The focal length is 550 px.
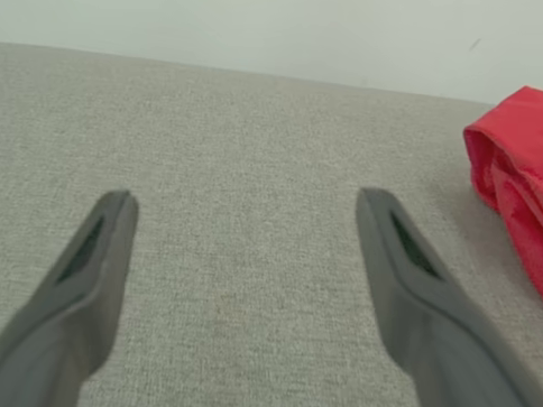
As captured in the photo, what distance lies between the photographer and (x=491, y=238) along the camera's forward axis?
0.988ft

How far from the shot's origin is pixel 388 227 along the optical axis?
0.094m

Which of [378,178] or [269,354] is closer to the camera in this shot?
[269,354]

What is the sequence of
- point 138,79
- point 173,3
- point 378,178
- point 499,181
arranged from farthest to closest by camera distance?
point 173,3 > point 138,79 > point 378,178 > point 499,181

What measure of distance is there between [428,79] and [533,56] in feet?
0.415

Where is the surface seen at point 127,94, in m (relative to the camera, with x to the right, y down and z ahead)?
(-0.101, -0.075, 0.374)

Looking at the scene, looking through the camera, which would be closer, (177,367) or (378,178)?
(177,367)

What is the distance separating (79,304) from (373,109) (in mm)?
361

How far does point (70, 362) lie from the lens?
0.243 feet

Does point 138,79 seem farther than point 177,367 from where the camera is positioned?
Yes

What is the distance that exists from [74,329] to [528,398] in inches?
2.22

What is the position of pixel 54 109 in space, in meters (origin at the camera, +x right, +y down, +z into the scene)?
(-0.140, -0.060, 0.343)

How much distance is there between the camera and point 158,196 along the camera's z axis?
0.933 feet

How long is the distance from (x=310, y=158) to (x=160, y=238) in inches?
4.51

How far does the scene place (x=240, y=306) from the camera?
0.238m

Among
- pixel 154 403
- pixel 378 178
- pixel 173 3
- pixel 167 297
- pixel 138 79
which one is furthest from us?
pixel 173 3

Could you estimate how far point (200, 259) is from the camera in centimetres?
25.4

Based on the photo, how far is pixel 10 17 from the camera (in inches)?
23.99

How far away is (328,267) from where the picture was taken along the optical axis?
0.264 m

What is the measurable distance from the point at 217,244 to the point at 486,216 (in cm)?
15.2

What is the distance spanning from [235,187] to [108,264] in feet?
0.700

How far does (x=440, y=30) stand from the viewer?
0.642 meters

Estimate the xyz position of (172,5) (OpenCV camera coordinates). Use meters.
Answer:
(-0.114, -0.226, 0.604)
